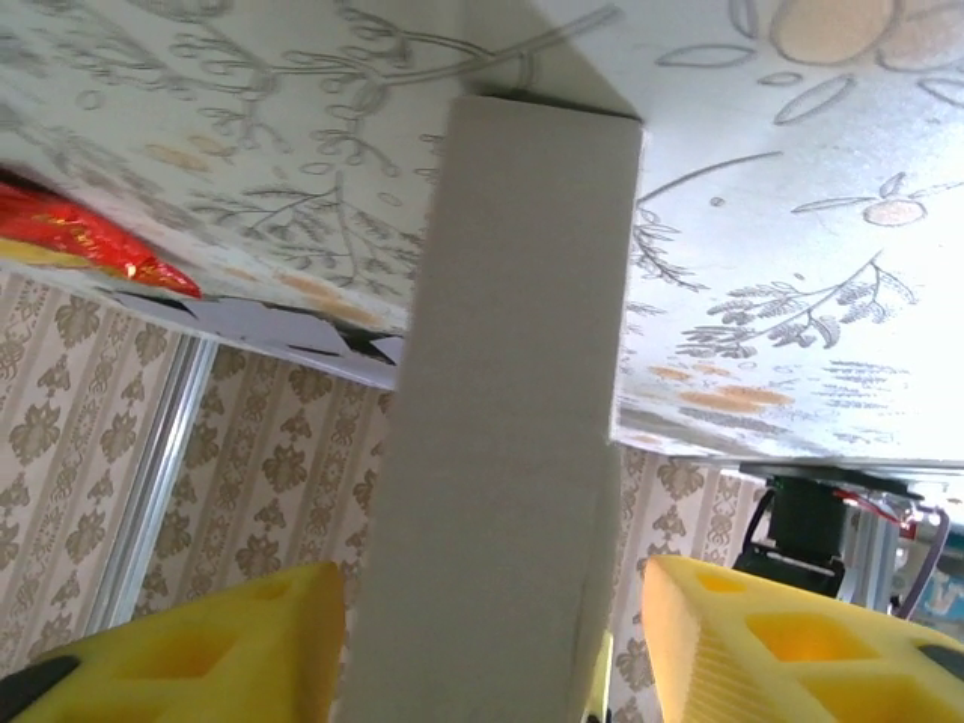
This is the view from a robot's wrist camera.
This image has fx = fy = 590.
Question: The box at (512, 424) is how far from the camera (metres)?
Answer: Its depth is about 0.08 m.

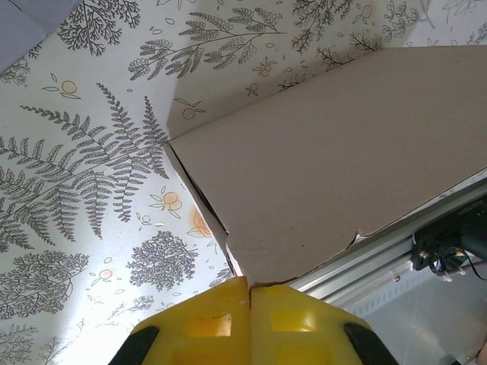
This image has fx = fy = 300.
Question: The box at (342, 168) is how far from the camera (metres)?
Answer: Its depth is about 0.12 m.

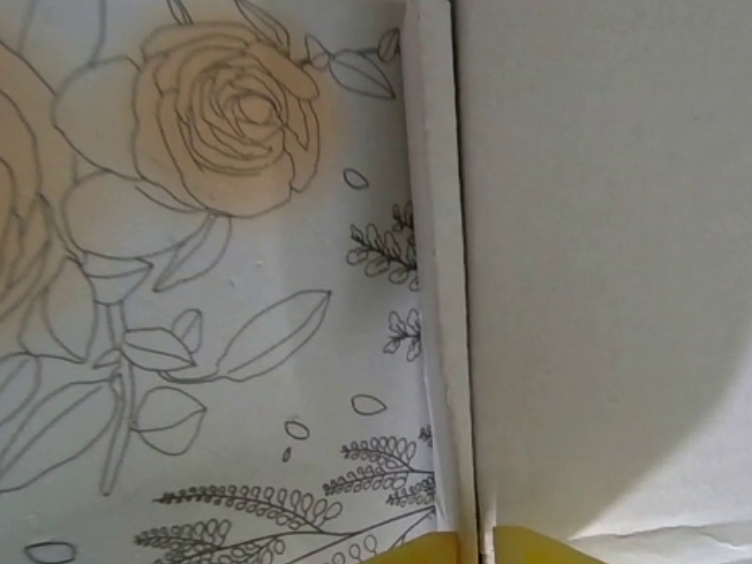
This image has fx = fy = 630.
Question: The box at (700, 183) is how far from the camera (metres)?
Answer: Its depth is about 0.11 m.

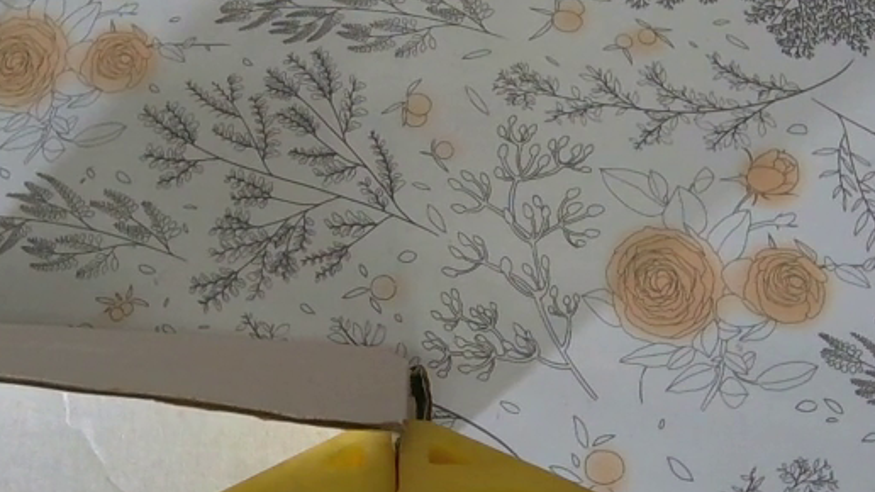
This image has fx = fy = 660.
Question: The box at (95, 438) is how far from the camera (metres)?
Answer: Its depth is about 0.09 m.

